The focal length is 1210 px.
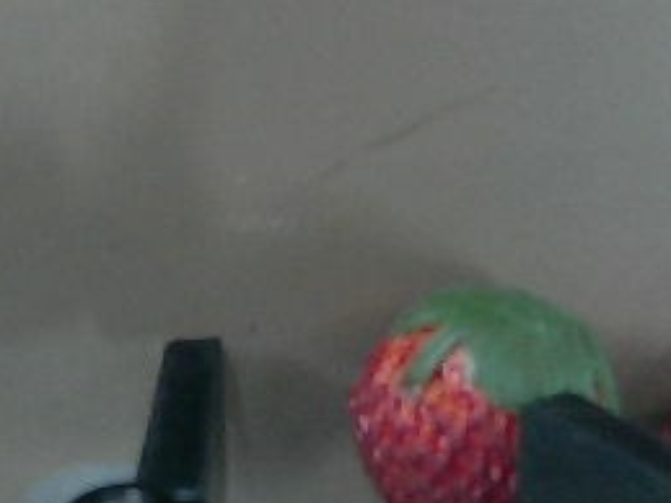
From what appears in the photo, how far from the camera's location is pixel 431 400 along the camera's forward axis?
0.15 m

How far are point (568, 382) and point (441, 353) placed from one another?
0.01m

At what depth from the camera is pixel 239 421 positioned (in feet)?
0.54

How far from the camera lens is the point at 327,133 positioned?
146 mm

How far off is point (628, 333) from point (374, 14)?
6.4 cm

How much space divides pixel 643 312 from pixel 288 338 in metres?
0.05

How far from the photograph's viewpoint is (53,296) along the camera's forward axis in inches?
5.78

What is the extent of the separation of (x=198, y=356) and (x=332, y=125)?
0.03 meters

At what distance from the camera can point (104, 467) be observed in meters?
0.12

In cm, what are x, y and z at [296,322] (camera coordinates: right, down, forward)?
(-0.5, 0.9, 15.8)

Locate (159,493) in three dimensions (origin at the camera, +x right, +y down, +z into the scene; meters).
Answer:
(-0.016, 0.022, 0.116)

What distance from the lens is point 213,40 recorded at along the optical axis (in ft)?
0.45

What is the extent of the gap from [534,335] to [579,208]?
2.2 cm

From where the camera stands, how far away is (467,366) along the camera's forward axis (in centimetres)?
14.8

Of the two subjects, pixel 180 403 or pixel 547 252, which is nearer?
pixel 180 403

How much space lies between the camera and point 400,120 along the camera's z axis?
5.83 inches

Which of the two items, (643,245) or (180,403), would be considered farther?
(643,245)

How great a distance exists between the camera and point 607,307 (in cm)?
17.1

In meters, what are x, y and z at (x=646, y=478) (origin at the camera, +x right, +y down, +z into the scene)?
(0.033, 0.024, 0.132)

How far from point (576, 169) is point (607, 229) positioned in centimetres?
1.1
